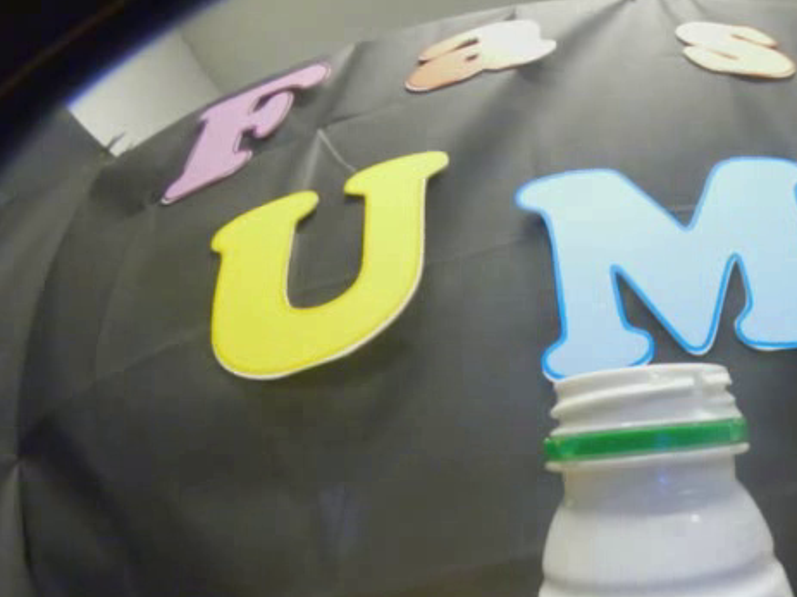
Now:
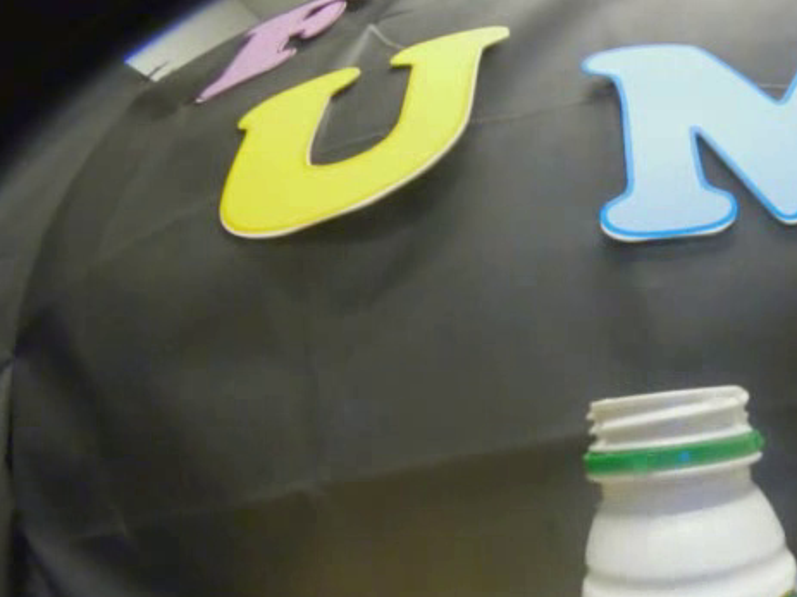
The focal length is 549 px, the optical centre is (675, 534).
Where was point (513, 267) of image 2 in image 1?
[476, 411]
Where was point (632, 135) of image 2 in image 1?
[562, 278]
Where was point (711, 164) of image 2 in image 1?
[630, 302]
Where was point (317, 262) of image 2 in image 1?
[309, 403]
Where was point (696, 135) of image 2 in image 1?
[615, 273]
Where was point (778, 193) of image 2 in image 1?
[687, 326]
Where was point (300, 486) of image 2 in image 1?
[317, 595]
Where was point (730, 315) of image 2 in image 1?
hidden
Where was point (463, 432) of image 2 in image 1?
[450, 550]
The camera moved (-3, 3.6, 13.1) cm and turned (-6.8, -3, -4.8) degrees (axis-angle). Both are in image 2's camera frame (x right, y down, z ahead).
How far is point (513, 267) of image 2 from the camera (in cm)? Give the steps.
In image 1: (476, 411)
Lens distortion: too large to triangulate
Depth by eye ≈ 44.2 cm
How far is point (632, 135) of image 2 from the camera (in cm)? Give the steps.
In image 1: (562, 278)
Lens distortion: too large to triangulate
Depth by eye ≈ 41.7 cm
